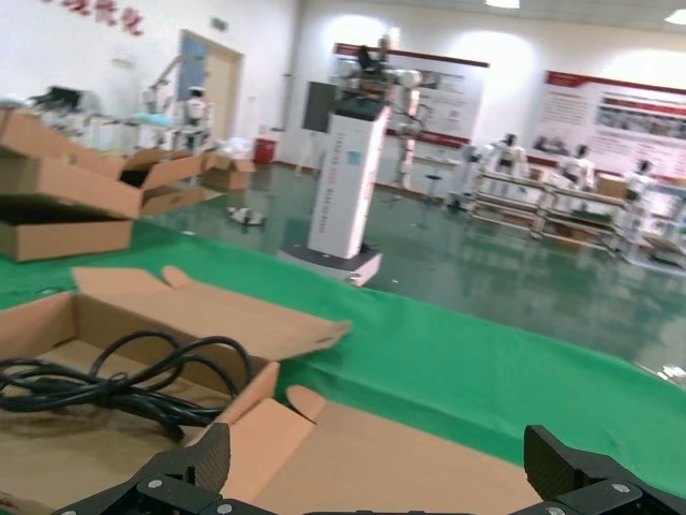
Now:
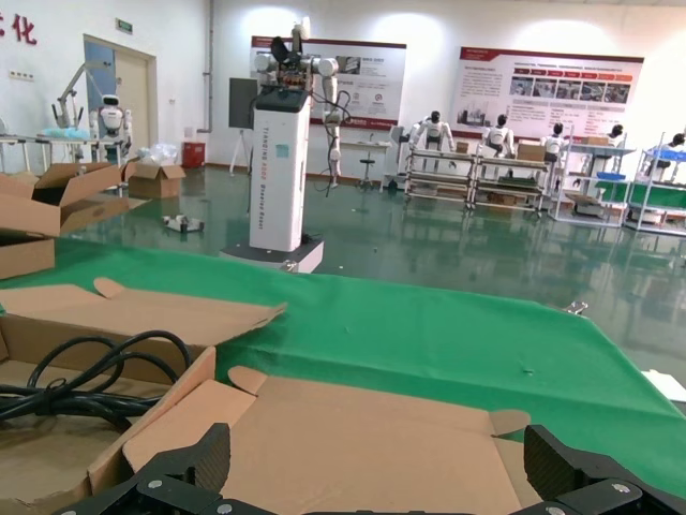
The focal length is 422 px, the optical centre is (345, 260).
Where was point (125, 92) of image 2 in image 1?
[211, 86]
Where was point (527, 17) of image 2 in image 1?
[626, 45]
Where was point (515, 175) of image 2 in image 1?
[589, 210]
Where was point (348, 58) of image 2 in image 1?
[428, 72]
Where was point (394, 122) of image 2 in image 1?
[467, 141]
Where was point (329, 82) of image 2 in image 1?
[409, 94]
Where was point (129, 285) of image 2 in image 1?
[195, 277]
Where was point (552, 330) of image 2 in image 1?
[644, 398]
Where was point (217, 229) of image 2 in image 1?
[277, 225]
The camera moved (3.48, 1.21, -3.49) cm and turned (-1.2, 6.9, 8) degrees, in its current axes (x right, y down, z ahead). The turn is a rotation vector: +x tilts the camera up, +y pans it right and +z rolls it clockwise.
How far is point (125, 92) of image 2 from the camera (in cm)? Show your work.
In image 1: (211, 86)
Lens distortion: small
Corrected for the turn = (211, 86) rotated by (1.2, -6.9, -8) degrees = (126, 92)
Shift in x = 126 − 125 = 1 px, too small to triangulate
Depth ≈ 576.6 cm
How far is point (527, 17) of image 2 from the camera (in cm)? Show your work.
In image 1: (626, 45)
Lens distortion: small
Corrected for the turn = (626, 45) rotated by (1.2, -6.9, -8) degrees = (530, 16)
Shift in x = 530 − 527 = 3 px, too small to triangulate
Depth ≈ 604.9 cm
